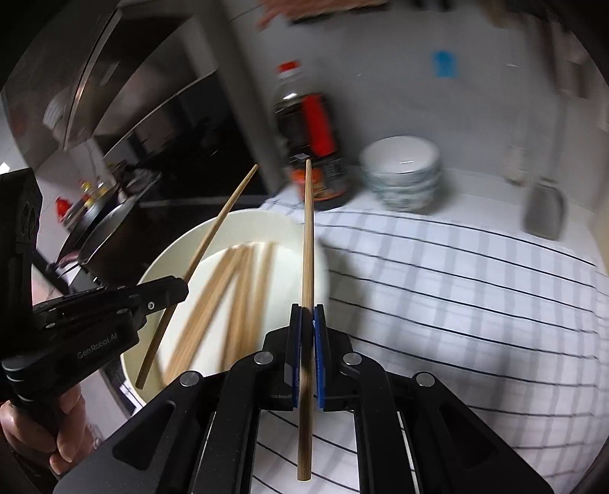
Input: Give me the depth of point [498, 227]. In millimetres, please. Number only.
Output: 283
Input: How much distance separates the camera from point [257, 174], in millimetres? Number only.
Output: 445
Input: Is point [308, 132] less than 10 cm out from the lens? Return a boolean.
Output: False
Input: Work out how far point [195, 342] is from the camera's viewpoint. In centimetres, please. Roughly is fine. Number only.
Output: 26
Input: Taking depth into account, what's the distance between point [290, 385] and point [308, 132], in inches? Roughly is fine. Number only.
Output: 13
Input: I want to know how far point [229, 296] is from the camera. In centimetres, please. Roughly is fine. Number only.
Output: 30
